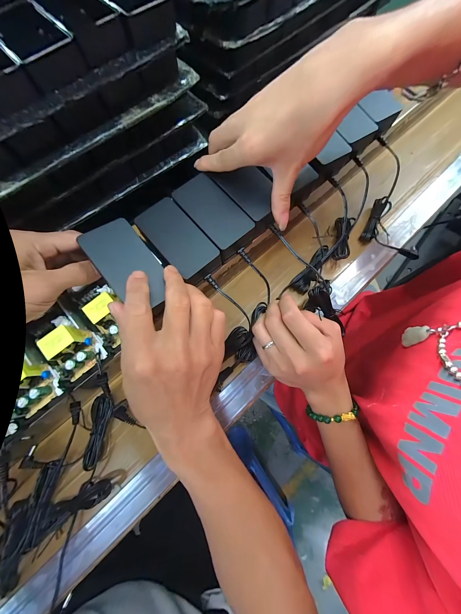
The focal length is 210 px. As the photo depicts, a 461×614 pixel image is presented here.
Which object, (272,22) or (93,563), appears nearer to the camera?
(93,563)

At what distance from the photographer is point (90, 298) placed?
0.717ft

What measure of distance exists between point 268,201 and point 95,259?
19.0cm

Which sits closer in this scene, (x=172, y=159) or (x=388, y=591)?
(x=388, y=591)

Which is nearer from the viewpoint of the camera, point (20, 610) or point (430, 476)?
point (430, 476)

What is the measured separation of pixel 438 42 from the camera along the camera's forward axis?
5.64 inches

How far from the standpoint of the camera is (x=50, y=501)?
0.748ft

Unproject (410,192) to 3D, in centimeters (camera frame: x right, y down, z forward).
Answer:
(28.1, -17.8, 33.2)

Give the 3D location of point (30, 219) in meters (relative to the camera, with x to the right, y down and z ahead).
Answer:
(-0.224, -0.097, 0.238)

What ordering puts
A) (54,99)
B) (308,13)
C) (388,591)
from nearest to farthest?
1. (388,591)
2. (54,99)
3. (308,13)

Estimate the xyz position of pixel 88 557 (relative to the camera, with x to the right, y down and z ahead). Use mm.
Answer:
(-141, 248, 210)

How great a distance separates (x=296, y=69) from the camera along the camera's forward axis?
14.6 centimetres

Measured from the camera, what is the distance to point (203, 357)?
0.171 metres

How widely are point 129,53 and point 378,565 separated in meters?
0.523

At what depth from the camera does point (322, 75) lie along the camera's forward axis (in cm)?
14.2

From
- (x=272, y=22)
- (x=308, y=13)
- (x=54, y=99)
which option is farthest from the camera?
(x=308, y=13)

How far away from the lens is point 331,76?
14.1 centimetres

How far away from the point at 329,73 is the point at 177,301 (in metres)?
0.187

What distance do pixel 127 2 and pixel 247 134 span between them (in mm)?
239

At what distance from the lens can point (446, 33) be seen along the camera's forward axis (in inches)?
5.55

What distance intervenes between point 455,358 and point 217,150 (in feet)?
0.941

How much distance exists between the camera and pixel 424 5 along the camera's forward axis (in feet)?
0.455

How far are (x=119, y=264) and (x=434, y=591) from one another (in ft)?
1.160
